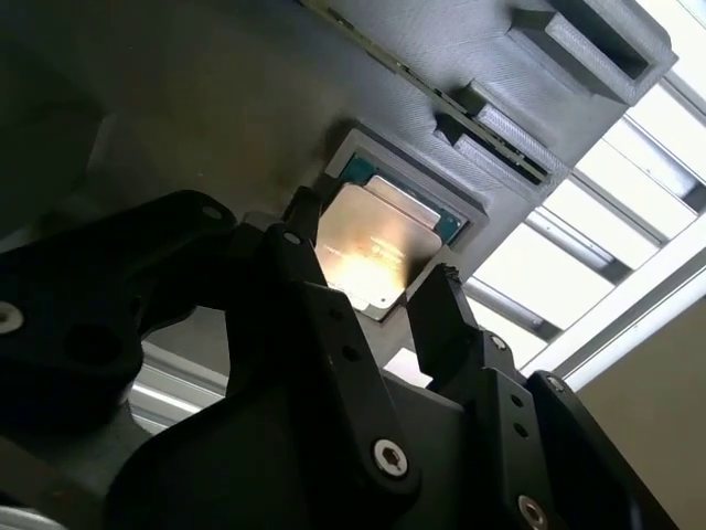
Guess how far the table slats seen at (596, 232) is from the lens. ~6.9in.
What depth does the camera see the surface at (345, 171) at? ~5.6in.
hey which is further back, the surface at (649, 190) or the surface at (79, 103) The surface at (649, 190).
Give the depth of the surface at (474, 205) relative to the camera. ~6.0in.
Would you say the surface at (157, 204) or the surface at (513, 96) is farther from the camera? The surface at (513, 96).
